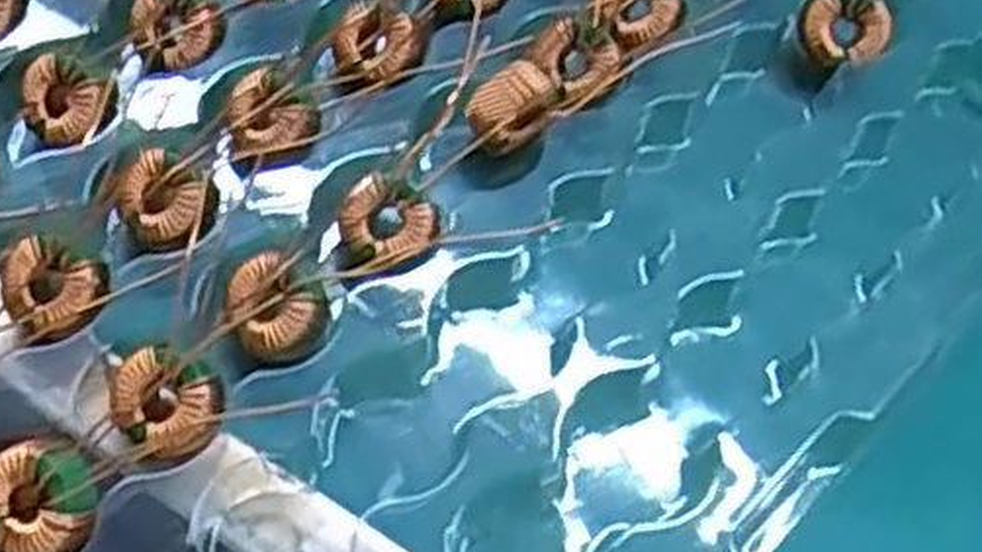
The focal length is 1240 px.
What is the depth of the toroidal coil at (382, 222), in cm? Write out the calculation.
Edge pixels: (336, 222), (440, 222)
Physical size ≈ 2.3 cm
Size in the image = 440 - 336 = 104 px
Depth = focal length × physical size / size in the image = 1240 × 2.3 / 104 = 27.4 cm
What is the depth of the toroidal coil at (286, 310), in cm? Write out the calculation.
Edge pixels: (273, 248), (273, 365)
Physical size ≈ 2.5 cm
Size in the image = 365 - 248 = 117 px
Depth = focal length × physical size / size in the image = 1240 × 2.5 / 117 = 26.5 cm
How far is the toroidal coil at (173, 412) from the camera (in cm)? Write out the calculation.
Edge pixels: (163, 343), (163, 466)
Physical size ≈ 2.5 cm
Size in the image = 466 - 343 = 123 px
Depth = focal length × physical size / size in the image = 1240 × 2.5 / 123 = 25.2 cm
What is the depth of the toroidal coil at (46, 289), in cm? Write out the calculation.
Edge pixels: (0, 289), (109, 289)
Physical size ≈ 2.3 cm
Size in the image = 109 - 0 = 109 px
Depth = focal length × physical size / size in the image = 1240 × 2.3 / 109 = 26.2 cm
